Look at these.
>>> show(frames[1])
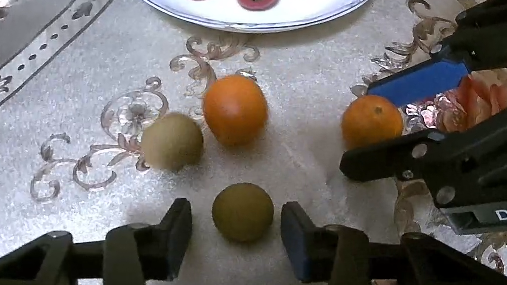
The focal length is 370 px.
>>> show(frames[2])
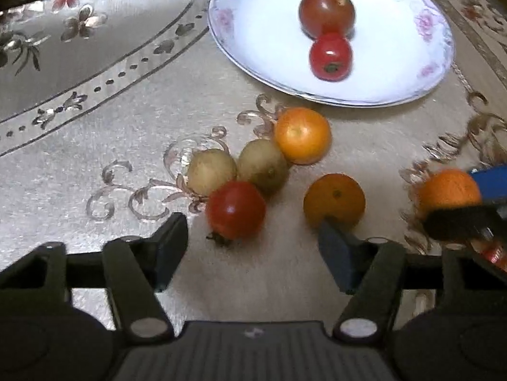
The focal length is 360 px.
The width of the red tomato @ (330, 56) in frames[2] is 1 in.
